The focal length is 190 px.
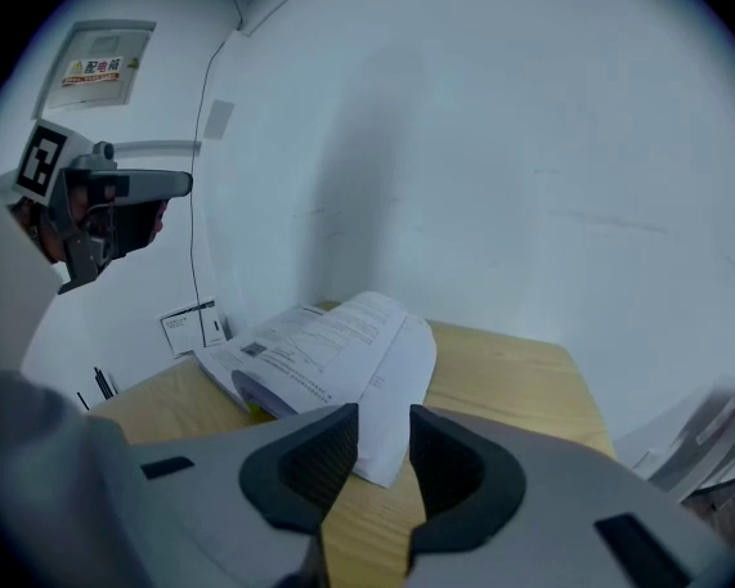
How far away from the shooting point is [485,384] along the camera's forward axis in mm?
221

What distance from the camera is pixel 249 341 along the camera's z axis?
32.2 centimetres

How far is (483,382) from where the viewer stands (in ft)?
0.735

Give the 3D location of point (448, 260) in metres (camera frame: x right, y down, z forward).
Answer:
(0.164, -0.070, 0.375)

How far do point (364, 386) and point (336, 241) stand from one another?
409 millimetres

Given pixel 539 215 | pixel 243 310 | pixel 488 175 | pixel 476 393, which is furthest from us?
pixel 243 310

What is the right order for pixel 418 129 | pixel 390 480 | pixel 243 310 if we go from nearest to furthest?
1. pixel 390 480
2. pixel 418 129
3. pixel 243 310

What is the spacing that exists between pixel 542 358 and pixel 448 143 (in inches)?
17.08

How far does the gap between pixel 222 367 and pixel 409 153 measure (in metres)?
0.511

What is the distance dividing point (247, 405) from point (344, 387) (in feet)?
0.377

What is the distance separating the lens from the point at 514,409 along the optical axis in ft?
0.565

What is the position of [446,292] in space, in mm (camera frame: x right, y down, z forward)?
(167, -4, 396)

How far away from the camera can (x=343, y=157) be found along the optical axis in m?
0.435

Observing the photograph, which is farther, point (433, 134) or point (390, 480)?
point (433, 134)

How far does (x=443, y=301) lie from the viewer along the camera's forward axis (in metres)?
0.404

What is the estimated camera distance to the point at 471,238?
1.114 ft

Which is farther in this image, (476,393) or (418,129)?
(418,129)

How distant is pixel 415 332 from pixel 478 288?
173 millimetres

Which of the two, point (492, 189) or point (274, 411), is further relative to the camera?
point (492, 189)

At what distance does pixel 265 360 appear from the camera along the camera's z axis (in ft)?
0.600

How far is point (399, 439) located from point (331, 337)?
13.6 centimetres

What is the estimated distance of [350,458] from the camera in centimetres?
8.8

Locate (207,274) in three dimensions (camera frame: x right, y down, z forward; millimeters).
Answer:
(-826, -111, 869)
